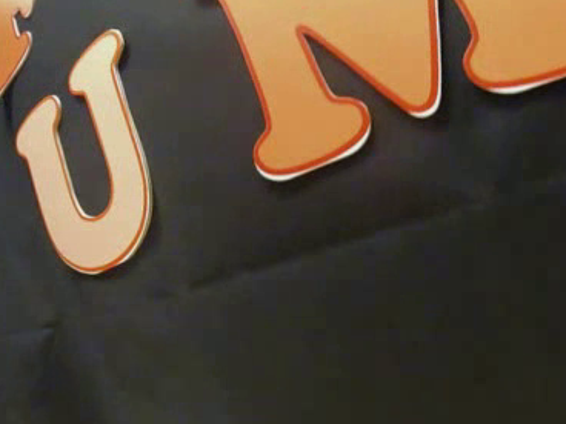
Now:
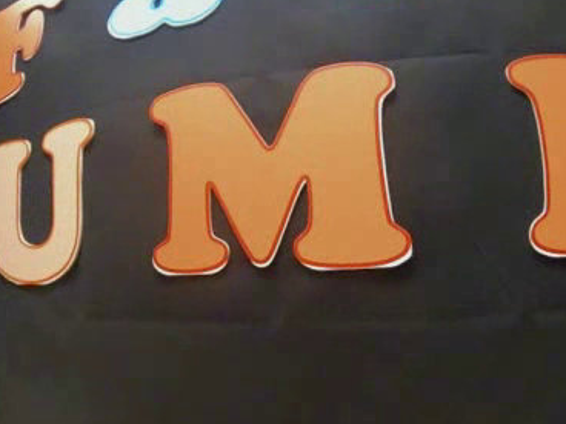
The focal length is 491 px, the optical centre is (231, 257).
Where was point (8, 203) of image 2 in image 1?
[55, 177]
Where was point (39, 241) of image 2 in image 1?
[102, 208]
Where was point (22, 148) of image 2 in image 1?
[50, 106]
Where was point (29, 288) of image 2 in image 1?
[111, 273]
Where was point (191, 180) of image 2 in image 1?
[272, 35]
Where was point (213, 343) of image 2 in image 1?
[397, 265]
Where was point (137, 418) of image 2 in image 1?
[310, 417]
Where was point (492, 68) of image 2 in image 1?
out of view
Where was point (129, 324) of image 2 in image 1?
[258, 276]
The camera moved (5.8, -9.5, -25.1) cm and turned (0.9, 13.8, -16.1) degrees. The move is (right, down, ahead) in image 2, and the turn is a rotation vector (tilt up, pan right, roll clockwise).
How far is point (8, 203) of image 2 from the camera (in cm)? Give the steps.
In image 1: (55, 177)
Lens distortion: too large to triangulate
Estimated depth ≈ 84.2 cm
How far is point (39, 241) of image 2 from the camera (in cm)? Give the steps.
In image 1: (102, 208)
Lens distortion: too large to triangulate
Estimated depth ≈ 80.3 cm
